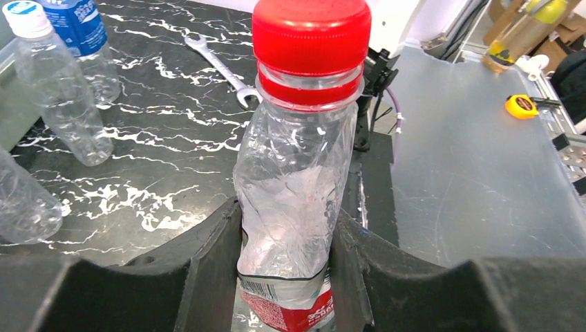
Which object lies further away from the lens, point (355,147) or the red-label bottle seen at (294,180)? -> Point (355,147).
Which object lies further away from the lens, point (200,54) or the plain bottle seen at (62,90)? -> Point (200,54).
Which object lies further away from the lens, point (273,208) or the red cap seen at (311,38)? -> Point (273,208).
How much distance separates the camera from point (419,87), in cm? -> 65.5 cm.
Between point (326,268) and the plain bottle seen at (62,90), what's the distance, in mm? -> 356 mm.
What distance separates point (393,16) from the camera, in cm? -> 40.0 cm.
